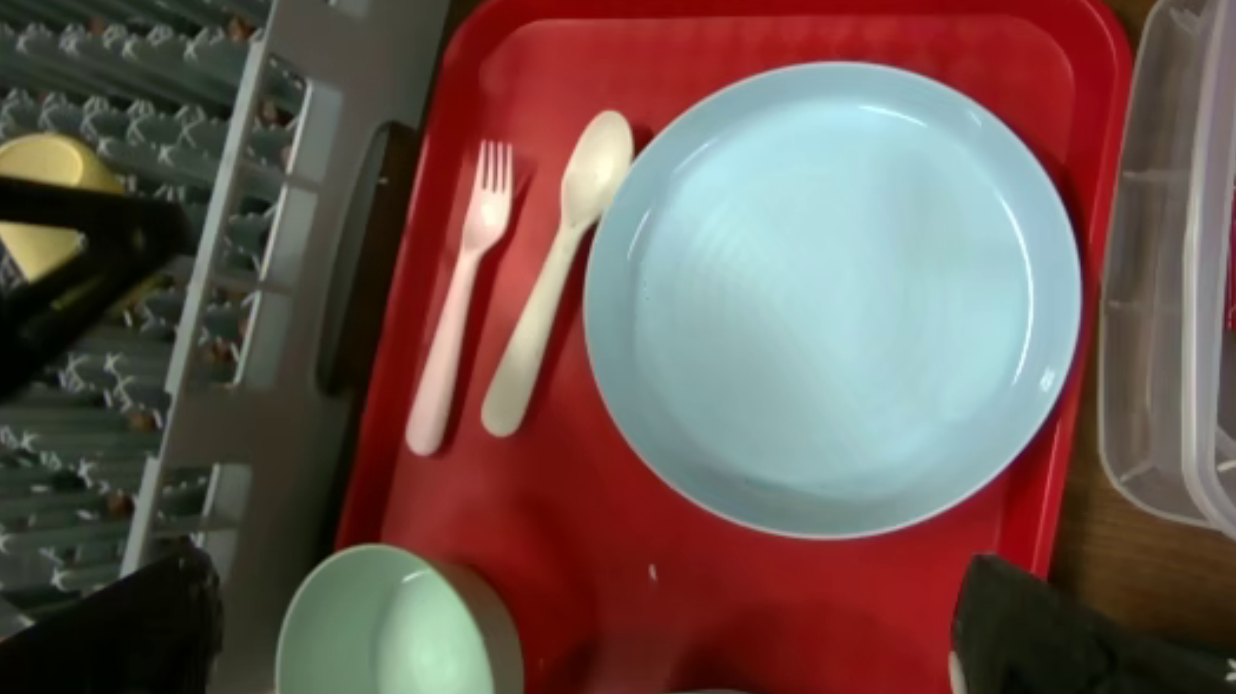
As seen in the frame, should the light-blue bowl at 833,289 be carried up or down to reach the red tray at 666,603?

Down

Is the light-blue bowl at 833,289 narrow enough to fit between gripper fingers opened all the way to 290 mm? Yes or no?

Yes

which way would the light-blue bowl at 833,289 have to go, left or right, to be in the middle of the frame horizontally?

Left

